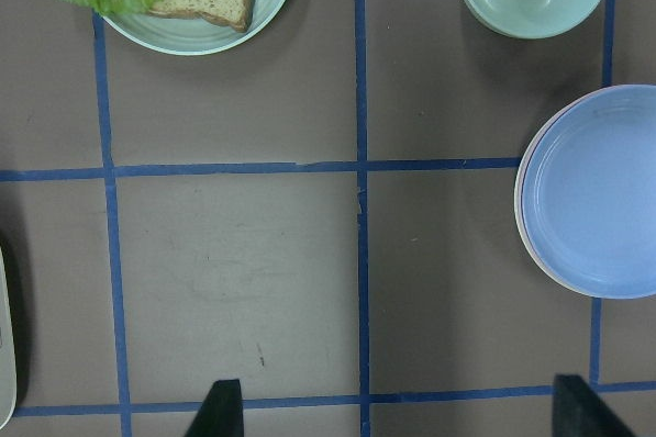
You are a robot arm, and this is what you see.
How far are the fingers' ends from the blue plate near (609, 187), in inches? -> Estimated at 16.8 inches.
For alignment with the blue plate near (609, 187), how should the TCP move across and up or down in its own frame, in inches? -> Move 9.3 inches right and 1.5 inches up.
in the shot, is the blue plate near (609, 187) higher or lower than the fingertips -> The blue plate near (609, 187) is higher in the shot.
